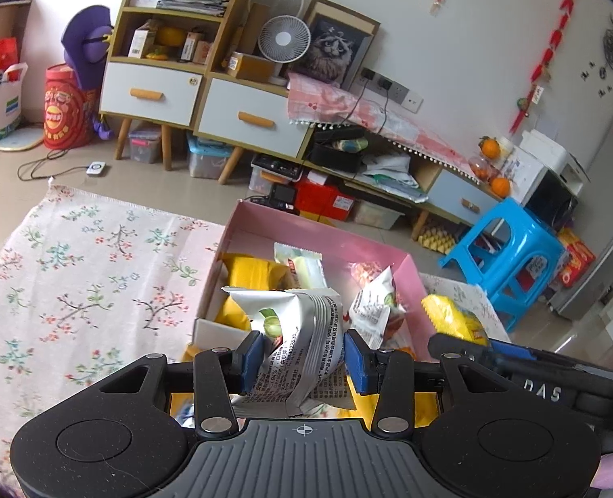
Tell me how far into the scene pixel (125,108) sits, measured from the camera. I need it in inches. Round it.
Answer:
That's 32 in.
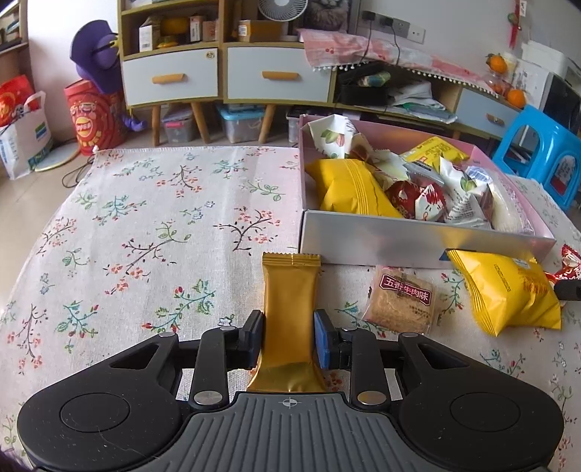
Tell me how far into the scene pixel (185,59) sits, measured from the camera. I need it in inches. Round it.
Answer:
That's 30 in.
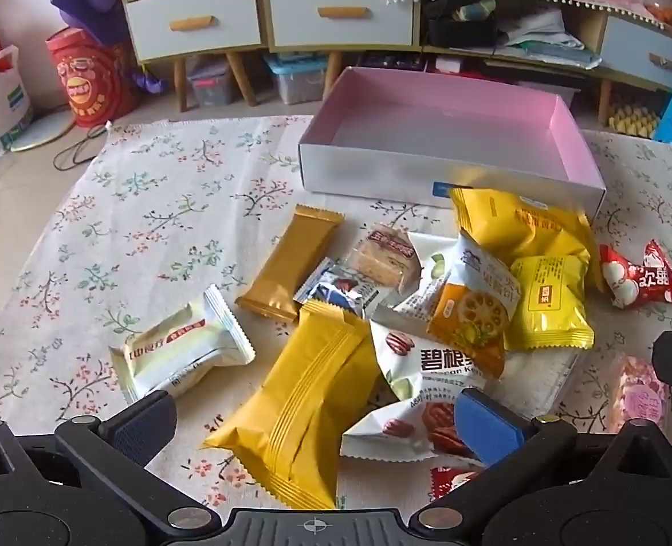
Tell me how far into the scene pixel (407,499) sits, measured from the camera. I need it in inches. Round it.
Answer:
That's 7 in.
